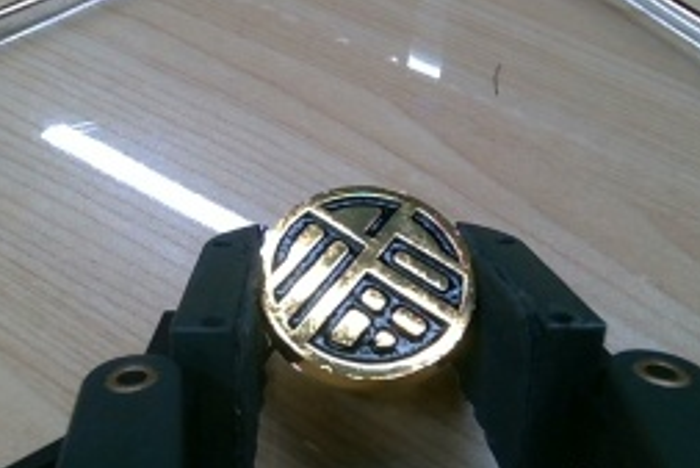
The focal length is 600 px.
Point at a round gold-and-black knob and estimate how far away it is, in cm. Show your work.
Location: (366, 283)
Edge pixels: (264, 283), (474, 283)
Apparent size = 474 - 264 = 210 px
Actual size ≈ 3.0 cm
Distance from the camera = focal length · actual size / apparent size = 600 · 3.0 / 210 = 8.6 cm
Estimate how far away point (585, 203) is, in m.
0.133
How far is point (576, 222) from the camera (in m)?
0.131
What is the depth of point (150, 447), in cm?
5.6
